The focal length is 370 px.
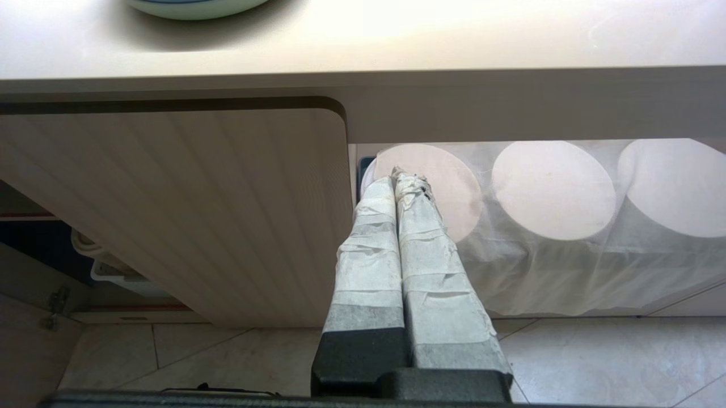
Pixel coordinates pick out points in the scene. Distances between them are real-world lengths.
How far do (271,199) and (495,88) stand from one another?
27.9 centimetres

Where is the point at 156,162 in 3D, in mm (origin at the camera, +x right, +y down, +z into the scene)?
(-217, -47, 373)

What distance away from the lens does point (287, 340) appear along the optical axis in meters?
1.03

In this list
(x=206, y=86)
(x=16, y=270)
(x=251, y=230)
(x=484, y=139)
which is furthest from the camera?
(x=16, y=270)

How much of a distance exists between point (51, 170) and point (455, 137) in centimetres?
43.6

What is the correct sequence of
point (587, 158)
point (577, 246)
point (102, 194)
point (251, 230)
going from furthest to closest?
point (587, 158) > point (577, 246) > point (251, 230) > point (102, 194)

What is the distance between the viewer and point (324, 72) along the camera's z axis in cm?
28.2

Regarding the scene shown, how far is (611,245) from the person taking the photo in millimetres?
679

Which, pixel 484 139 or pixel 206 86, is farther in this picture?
pixel 484 139

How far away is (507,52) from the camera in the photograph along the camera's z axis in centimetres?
29.2

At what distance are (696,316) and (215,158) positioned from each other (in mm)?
1419

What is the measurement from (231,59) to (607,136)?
1.235 feet

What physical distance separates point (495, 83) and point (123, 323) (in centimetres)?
117.8

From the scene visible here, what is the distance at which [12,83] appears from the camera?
0.29 meters

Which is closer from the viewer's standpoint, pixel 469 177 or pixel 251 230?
pixel 251 230

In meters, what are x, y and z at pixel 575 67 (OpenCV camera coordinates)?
(0.171, -0.112, 0.282)

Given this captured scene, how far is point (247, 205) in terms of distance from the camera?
1.485ft

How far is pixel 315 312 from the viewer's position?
888 mm

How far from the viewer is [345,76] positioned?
0.936 feet

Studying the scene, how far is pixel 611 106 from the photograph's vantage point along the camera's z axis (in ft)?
1.06

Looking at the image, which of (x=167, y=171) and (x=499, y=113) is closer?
(x=499, y=113)

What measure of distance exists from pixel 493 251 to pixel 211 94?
55.9 centimetres

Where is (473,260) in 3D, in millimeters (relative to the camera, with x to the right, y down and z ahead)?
(208, 99, 670)
